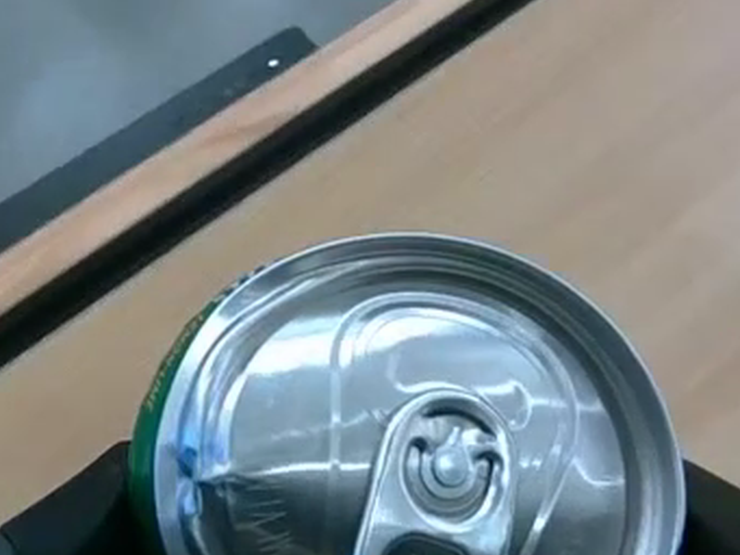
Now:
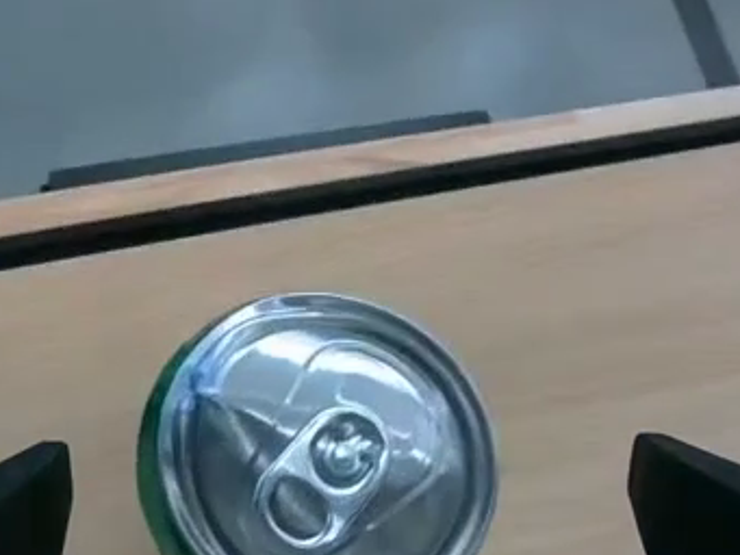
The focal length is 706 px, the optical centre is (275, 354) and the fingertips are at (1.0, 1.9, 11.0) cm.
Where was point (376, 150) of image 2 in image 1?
[235, 119]
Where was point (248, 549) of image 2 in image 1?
out of view
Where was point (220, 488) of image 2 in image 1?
out of view
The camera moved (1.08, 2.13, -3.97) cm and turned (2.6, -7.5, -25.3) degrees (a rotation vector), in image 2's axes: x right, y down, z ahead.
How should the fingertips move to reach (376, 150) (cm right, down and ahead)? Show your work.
Same point in image 1: (235, 119)
Lens distortion: small
Without the rotation = (235, 119) rotated by (-2.6, 7.5, 25.3) degrees = (422, 176)
Disparity in x = 422 - 376 = 46 px
Pixels from centre = 422 - 275 = 147 px
Depth = (focal length * move right - pixels from centre * move ahead) / disparity = (706 * 1.08 - 147 * (-3.97)) / 46 = (762.48 - (-583.59)) / 46 = 1346.07 / 46 = 29.3 cm
Right of the camera = (x - centre x) * depth / focal length = (376 - 275) * 29.3 / 706 = 4.2 cm
Down from the camera = (y - centre y) * depth / focal length = (150 - 354) * 29.3 / 706 = -8.5 cm
Offset = (right, down, depth) - fingertips = (4.2, -8.5, 29.3) - (1.0, 1.9, 11.0) = (3.2, -10.4, 18.3) cm
Is that point where the fingertips would close? no
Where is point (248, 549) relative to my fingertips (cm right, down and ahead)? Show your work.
Same point in image 1: out of view, so can't triangulate
Estimated depth ~ 15.5 cm
Right of the camera = (x - centre x) * depth / focal length = (248 - 275) * 15.5 / 706 = -0.6 cm
Down from the camera = (y - centre y) * depth / focal length = (549 - 354) * 15.5 / 706 = 4.3 cm
Offset = (right, down, depth) - fingertips = (-0.6, 4.3, 15.5) - (1.0, 1.9, 11.0) = (-1.6, 2.4, 4.5) cm
Is that point where the fingertips would close? no
